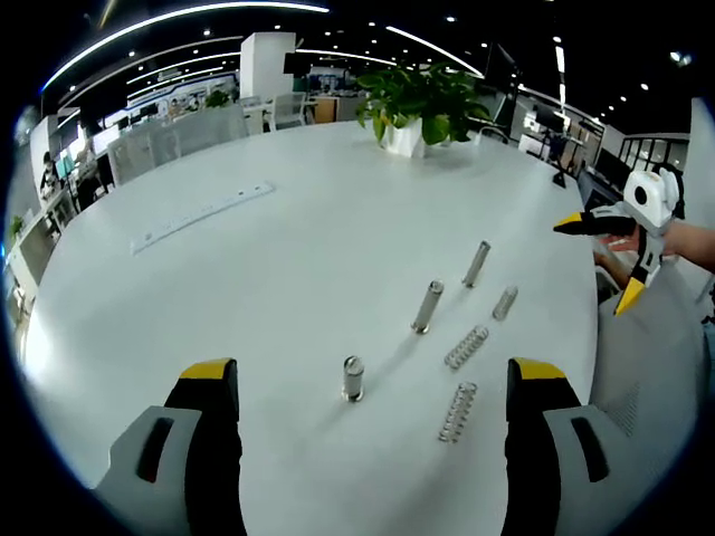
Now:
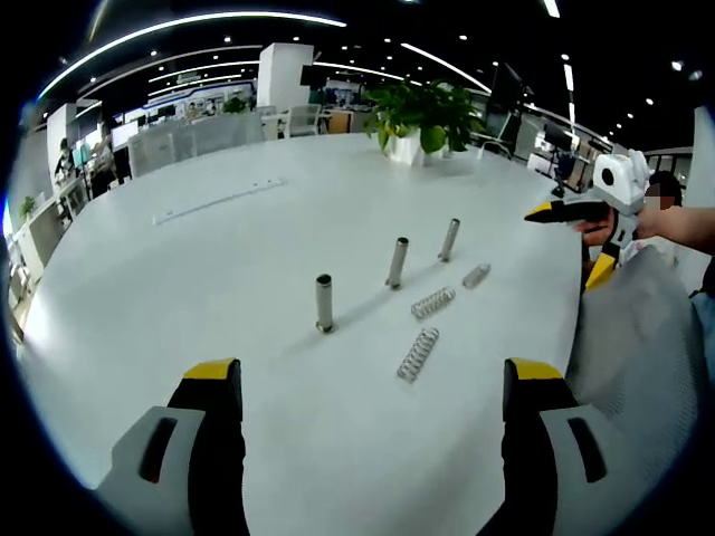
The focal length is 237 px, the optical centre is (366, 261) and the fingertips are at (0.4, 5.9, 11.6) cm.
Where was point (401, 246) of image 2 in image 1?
[433, 293]
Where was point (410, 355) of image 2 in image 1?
[449, 416]
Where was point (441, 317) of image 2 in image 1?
[476, 363]
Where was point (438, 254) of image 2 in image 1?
[462, 279]
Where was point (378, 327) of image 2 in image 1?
[408, 384]
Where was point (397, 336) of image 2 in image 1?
[432, 395]
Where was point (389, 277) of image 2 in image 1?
[416, 321]
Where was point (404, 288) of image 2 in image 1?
[432, 329]
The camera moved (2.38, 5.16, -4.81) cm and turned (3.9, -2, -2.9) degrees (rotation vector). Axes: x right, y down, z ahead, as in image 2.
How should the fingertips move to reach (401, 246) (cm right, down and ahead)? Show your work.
In image 1: (433, 293)
Lens distortion: small
Corrected for the turn = (433, 293) rotated by (-3.9, 2, 2.9) degrees = (441, 314)
Parallax in y = 314 - 246 = 68 px
Pixels from centre = 314 - 261 = 53 px
Depth = (focal length * move down - pixels from centre * move ahead) / parallax = (237 * 5.16 - 53 * (-4.81)) / 68 = (1222.92 - (-254.93)) / 68 = 1477.85 / 68 = 21.7 cm
Right of the camera = (x - centre x) * depth / focal length = (401 - 366) * 21.7 / 237 = 3.2 cm
Down from the camera = (y - centre y) * depth / focal length = (246 - 261) * 21.7 / 237 = -1.4 cm
Offset = (right, down, depth) - fingertips = (3.2, -1.4, 21.7) - (0.4, 5.9, 11.6) = (2.8, -7.3, 10.1) cm
Between the fingers? no
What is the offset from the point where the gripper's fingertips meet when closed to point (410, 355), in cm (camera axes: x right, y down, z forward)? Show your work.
In image 1: (449, 416)
Lens distortion: too large to triangulate
Estimated depth: about 18.3 cm
Right of the camera: about 3.6 cm
Down from the camera: about 7.9 cm
Offset = (right, down, depth) - fingertips = (3.6, 7.9, 18.3) - (0.4, 5.9, 11.6) = (3.2, 2.0, 6.7) cm
Between the fingers? no
